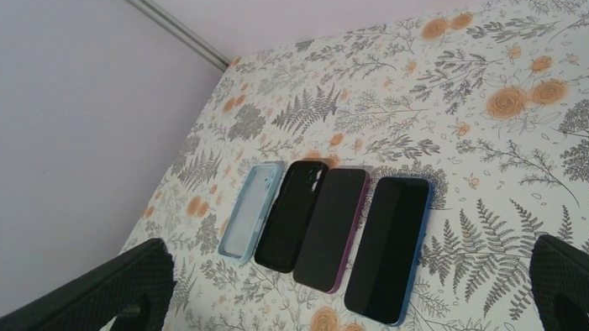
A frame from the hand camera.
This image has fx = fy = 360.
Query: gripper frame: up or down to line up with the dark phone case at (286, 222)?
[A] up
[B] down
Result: [B] down
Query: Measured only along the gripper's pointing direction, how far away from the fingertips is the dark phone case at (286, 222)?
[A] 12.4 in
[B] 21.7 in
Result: [A] 12.4 in
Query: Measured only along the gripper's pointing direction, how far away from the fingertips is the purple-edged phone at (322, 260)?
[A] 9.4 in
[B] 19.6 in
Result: [A] 9.4 in
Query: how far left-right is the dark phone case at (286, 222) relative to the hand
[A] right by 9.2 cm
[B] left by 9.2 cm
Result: [B] left by 9.2 cm
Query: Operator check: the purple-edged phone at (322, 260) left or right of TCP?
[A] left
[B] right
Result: [A] left
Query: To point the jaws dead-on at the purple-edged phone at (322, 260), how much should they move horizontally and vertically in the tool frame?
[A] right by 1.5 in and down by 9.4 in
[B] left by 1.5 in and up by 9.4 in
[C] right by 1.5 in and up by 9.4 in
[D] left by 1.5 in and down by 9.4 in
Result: [D] left by 1.5 in and down by 9.4 in
